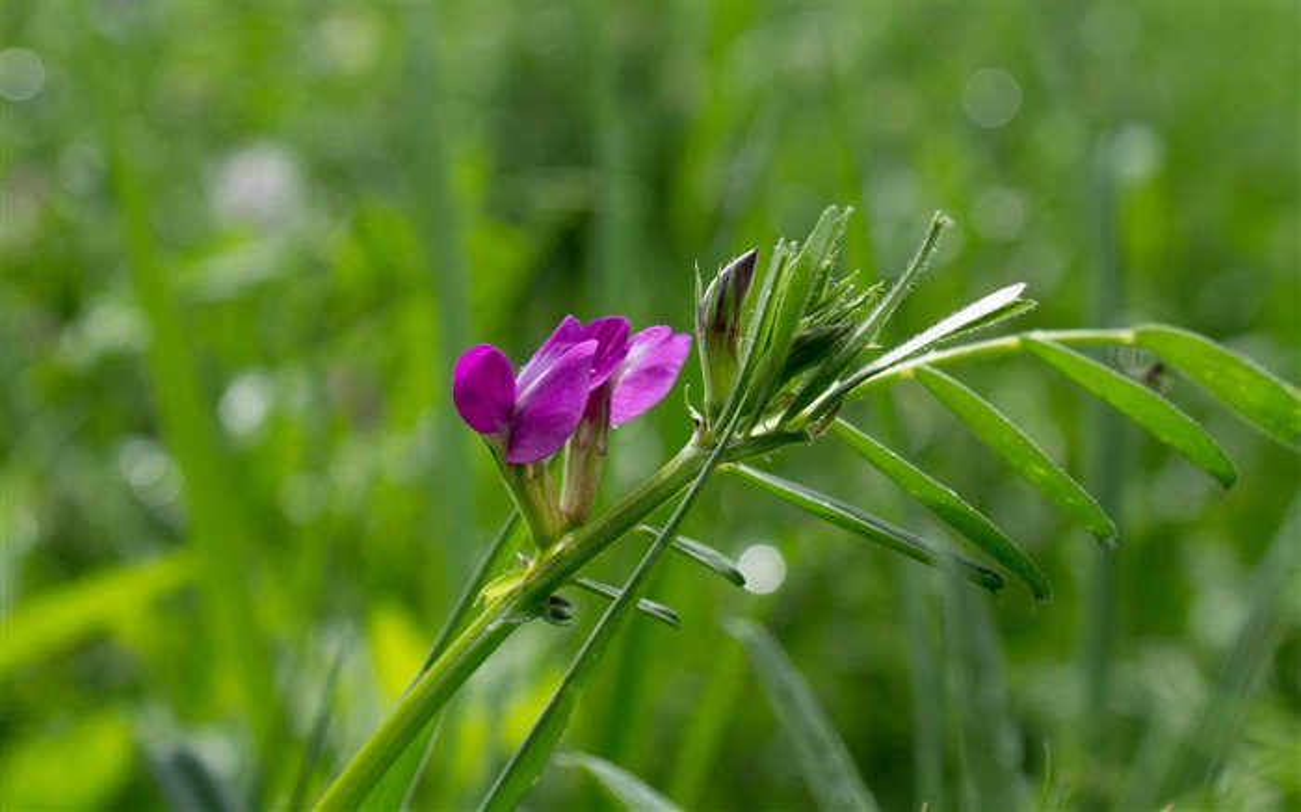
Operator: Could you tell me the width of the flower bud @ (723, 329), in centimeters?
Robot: 0.3 centimeters.
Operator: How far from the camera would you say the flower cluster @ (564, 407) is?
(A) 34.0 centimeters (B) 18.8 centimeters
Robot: (B)
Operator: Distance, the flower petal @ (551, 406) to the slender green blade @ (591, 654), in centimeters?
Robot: 1.9 centimeters.
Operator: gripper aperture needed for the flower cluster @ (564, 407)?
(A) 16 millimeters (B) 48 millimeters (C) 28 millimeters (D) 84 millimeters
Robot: (A)
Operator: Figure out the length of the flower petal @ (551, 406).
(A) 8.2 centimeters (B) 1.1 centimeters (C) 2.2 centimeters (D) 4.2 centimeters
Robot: (B)
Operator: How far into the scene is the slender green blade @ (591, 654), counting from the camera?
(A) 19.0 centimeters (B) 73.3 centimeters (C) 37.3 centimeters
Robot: (A)
